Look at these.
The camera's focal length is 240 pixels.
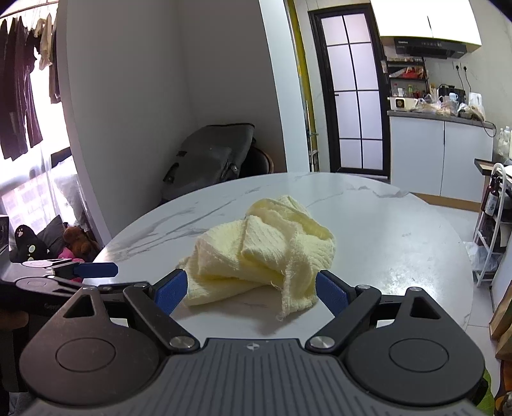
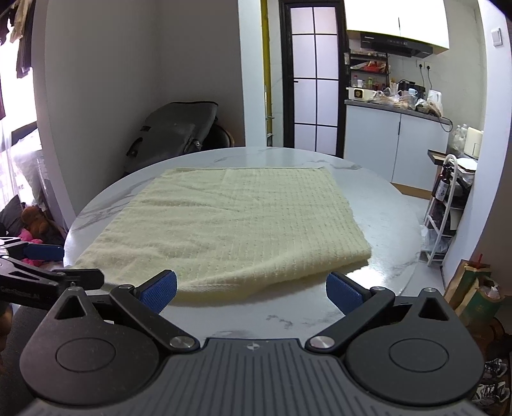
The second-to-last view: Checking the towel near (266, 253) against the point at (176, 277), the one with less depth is the point at (176, 277).
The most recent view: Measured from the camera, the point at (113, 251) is 0.24 meters away.
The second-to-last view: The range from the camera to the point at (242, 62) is 0.86 meters.
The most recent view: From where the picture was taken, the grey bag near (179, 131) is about 0.87 meters away.
